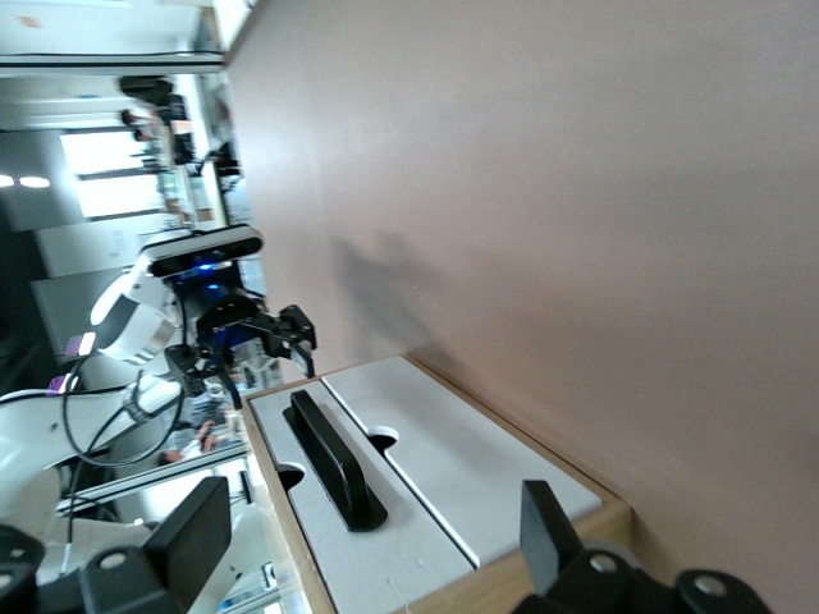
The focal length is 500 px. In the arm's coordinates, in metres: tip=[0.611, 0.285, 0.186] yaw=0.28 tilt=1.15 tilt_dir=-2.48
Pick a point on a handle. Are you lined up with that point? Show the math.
Handle: pixel (337, 467)
Spot straight below the gripper: (734, 351)
Gap right in the picture ≈ -0.142 m
Gap up in the picture ≈ -0.124 m
Picture right, in the arm's axes = (cos(yaw), sin(yaw)) = (cos(0.28), sin(0.28)) = (0.961, 0.276)
Picture up, in the arm's axes = (-sin(yaw), cos(yaw)) = (-0.276, 0.961)
Move = gap right * picture right + gap up * picture up = -0.142 * (0.961, 0.276) + (-0.124) * (-0.276, 0.961) = (-0.102, -0.158) m
New position = tip + move = (0.611, 0.285) + (-0.102, -0.158) = (0.509, 0.127) m
Length of the move = sqrt((-0.102)^2 + (-0.158)^2) = 0.188 m
Lined up (within 0.02 m)? 0.188 >= 0.02, so no
